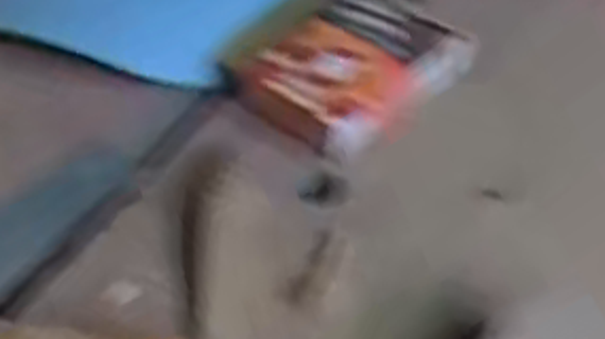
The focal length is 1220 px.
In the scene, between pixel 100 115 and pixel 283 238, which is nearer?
pixel 283 238

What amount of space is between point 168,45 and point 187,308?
0.478 feet

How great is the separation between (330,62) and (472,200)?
8.3cm

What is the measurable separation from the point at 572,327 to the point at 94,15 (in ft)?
0.82

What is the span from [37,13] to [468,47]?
0.19m

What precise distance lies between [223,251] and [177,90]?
10.7cm

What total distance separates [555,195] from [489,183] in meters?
0.03

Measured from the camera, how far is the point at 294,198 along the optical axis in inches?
18.64

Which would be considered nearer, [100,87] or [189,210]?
[189,210]

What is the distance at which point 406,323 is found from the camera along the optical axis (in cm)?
44.7

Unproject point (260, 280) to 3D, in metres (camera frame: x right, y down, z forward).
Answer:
(-0.016, 0.040, 0.448)

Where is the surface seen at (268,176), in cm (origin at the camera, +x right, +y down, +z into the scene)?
(-1.3, 0.3, 47.9)

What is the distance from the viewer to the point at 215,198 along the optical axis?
1.537 feet

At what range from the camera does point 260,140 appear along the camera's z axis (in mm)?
496

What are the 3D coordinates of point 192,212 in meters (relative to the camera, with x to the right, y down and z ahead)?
(-0.042, 0.017, 0.467)

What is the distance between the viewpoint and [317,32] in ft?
1.72

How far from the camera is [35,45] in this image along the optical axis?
54.0 centimetres

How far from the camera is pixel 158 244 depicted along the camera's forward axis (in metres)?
0.46

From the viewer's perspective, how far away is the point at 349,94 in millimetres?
501

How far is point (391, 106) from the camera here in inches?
19.78

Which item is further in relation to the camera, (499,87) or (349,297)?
(499,87)
